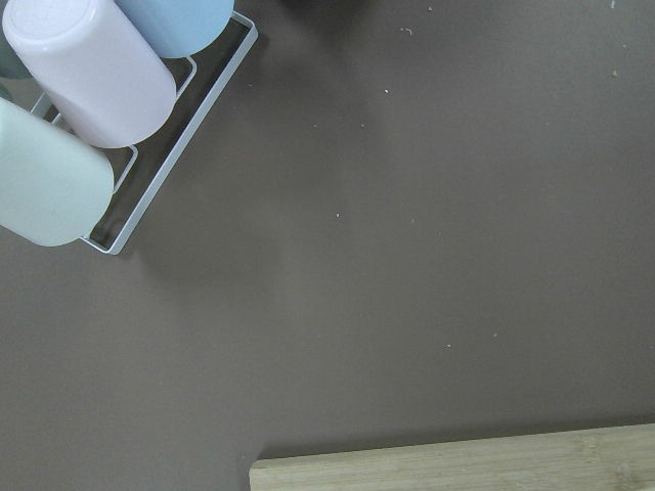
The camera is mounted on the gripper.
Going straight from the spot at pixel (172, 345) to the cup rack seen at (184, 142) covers 17.0cm.
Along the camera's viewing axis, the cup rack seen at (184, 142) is 40.4cm out.
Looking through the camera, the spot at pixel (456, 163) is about 38.5cm away.
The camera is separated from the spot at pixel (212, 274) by 39.3cm.
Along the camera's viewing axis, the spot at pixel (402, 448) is 35.6cm out.
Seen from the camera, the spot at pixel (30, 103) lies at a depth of 42.3cm.
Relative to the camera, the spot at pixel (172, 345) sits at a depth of 39.0cm.
